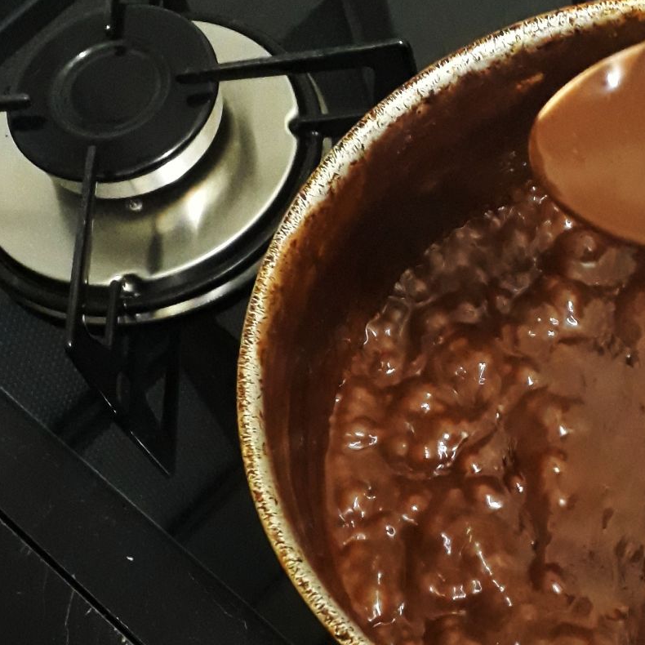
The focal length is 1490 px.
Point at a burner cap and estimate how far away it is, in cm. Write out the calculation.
Position in the image: (114, 94)
Edge pixels: (15, 141), (211, 49)
Span in the image = sqrt((211 - 15)^2 + (141 - 49)^2) = 217 px
Physical span ≈ 6.4 cm
Depth = focal length * physical span / span in the image = 1490 * 6.4 / 217 = 43.9 cm
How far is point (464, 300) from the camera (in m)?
0.441
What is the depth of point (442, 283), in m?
0.444
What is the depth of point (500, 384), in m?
0.426
